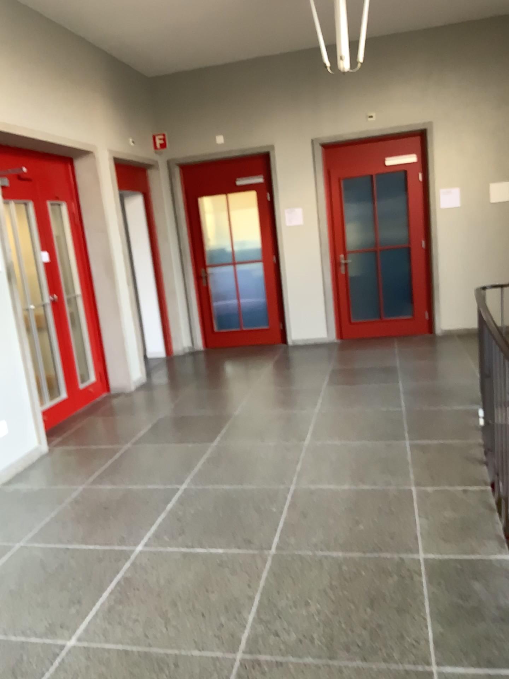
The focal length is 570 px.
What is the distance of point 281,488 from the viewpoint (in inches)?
133

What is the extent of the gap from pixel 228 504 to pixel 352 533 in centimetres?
77

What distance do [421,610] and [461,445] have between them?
1.68m

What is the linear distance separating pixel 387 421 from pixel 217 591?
2.18m

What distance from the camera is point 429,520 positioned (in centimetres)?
288

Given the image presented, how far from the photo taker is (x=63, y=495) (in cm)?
357

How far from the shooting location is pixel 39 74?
453 centimetres

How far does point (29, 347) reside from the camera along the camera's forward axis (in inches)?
175

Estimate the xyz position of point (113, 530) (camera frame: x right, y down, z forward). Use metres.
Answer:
(-0.77, 1.05, 3.09)

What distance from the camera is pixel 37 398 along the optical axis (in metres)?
4.37

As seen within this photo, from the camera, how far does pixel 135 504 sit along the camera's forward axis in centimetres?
337

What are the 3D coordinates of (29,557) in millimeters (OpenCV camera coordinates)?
(-1157, 1122, 2910)

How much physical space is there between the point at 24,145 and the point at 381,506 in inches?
152

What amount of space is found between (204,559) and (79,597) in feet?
1.89

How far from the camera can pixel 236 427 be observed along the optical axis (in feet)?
14.6

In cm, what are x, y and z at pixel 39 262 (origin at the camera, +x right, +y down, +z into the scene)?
(-186, -65, 491)

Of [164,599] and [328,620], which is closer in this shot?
[328,620]

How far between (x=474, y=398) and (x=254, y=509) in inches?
91.0

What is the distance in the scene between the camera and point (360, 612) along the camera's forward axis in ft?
7.38
